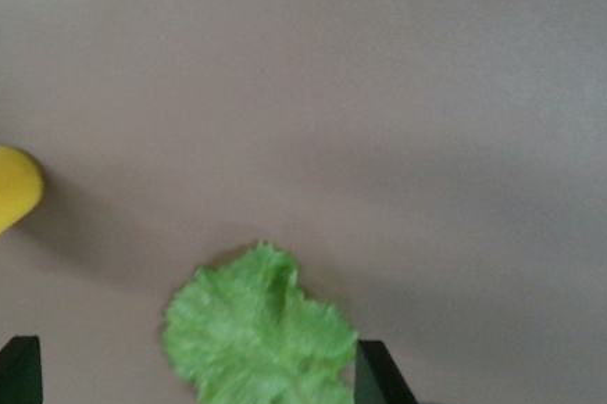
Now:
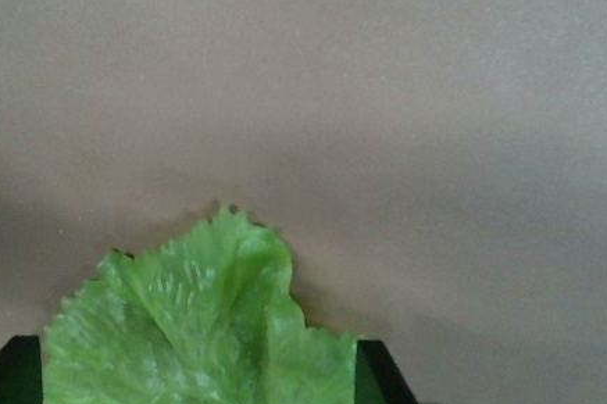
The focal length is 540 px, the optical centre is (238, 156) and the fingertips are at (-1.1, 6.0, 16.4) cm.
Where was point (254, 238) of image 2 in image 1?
[277, 257]
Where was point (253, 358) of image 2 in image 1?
[278, 319]
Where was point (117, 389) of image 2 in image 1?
[205, 340]
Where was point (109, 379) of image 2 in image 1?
[201, 335]
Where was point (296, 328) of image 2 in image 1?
[300, 301]
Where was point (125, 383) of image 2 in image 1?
[210, 337]
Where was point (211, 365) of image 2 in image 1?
[256, 325]
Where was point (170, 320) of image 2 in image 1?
[234, 301]
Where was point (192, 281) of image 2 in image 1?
[246, 280]
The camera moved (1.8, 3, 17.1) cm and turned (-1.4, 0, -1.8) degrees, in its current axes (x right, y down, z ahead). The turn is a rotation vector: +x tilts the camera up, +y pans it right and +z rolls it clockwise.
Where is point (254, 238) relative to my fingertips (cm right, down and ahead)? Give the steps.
Same point in image 1: (277, 257)
Lens distortion: small
Without the rotation = (277, 257) rotated by (1.4, 0, 1.8) degrees = (274, 245)
Parallax in x = 274 − 254 = 20 px
Pixels from centre = 274 − 238 = 36 px
Depth = (focal length × move right − pixels from centre × move ahead) ÷ parallax = (540 × 1.8 − 36 × 17.1) ÷ 20 = (972 − 615.6) ÷ 20 = 356.4 ÷ 20 = 17.8 cm
Right of the camera = (x − centre x) × depth ÷ focal length = (254 − 238) × 17.8 ÷ 540 = 0.5 cm
Down from the camera = (y − centre y) × depth ÷ focal length = (238 − 156) × 17.8 ÷ 540 = 2.7 cm
Offset = (right, down, depth) − fingertips = (0.5, 2.7, 17.8) − (-1.1, 6.0, 16.4) = (1.6, -3.3, 1.4) cm
Between the fingers? no
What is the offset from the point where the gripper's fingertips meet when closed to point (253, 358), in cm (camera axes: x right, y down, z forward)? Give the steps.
Same point in image 1: (278, 319)
Lens distortion: small
Without the rotation = (278, 319) rotated by (1.4, 0, 1.8) degrees = (273, 306)
Parallax in y = 306 − 358 = -52 px
Pixels from centre = 306 − 156 = 150 px
Depth = (focal length × move down − pixels from centre × move ahead) ÷ parallax = (540 × 3 − 150 × 17.1) ÷ (-52) = (1620 − 2565) ÷ (-52) = -945 ÷ (-52) = 18.2 cm
Right of the camera = (x − centre x) × depth ÷ focal length = (253 − 238) × 18.2 ÷ 540 = 0.5 cm
Down from the camera = (y − centre y) × depth ÷ focal length = (358 − 156) × 18.2 ÷ 540 = 6.8 cm
Offset = (right, down, depth) − fingertips = (0.5, 6.8, 18.2) − (-1.1, 6.0, 16.4) = (1.6, 0.8, 1.8) cm
Between the fingers? no
